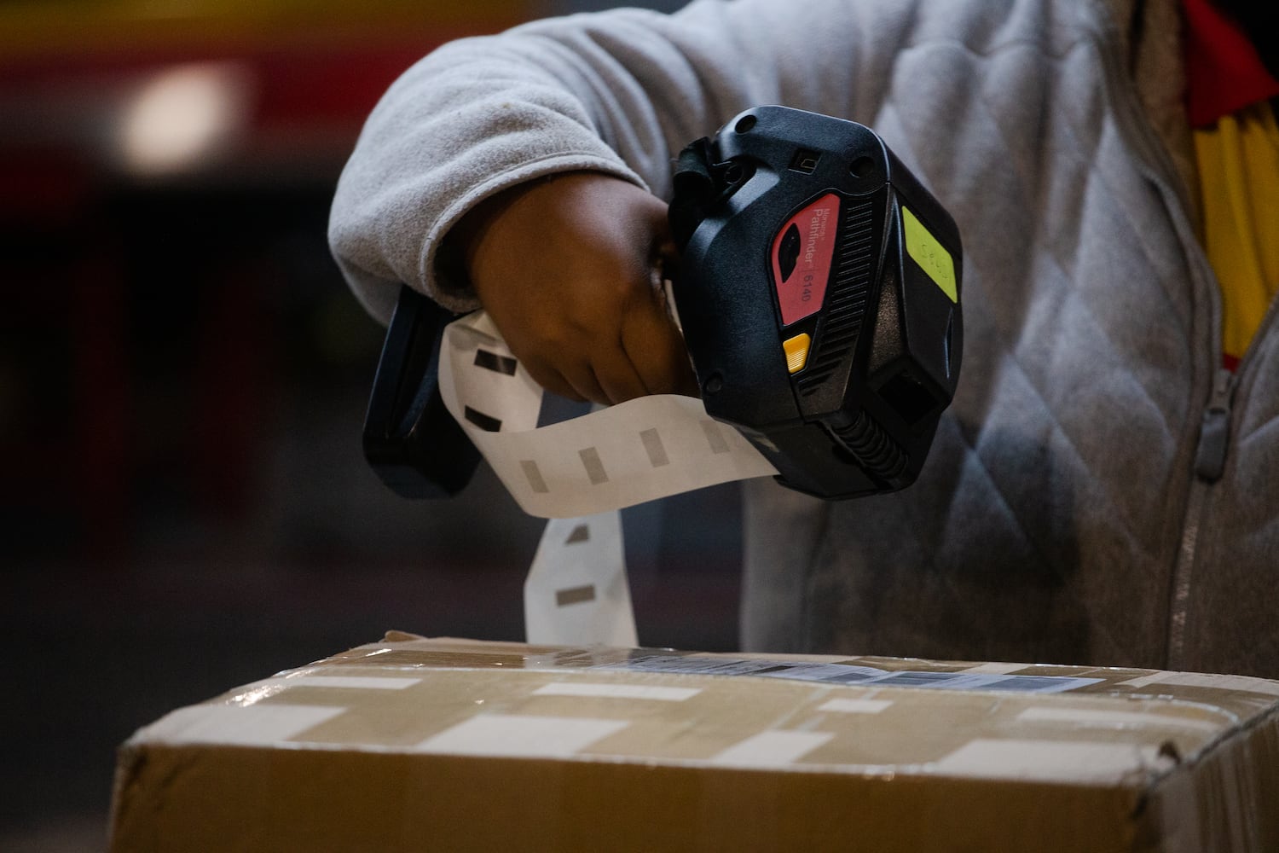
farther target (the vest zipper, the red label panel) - The vest zipper
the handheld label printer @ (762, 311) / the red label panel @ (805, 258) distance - 24 millimetres
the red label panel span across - 21 millimetres
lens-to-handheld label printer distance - 648 millimetres
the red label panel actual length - 49 millimetres
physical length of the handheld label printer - 226 millimetres
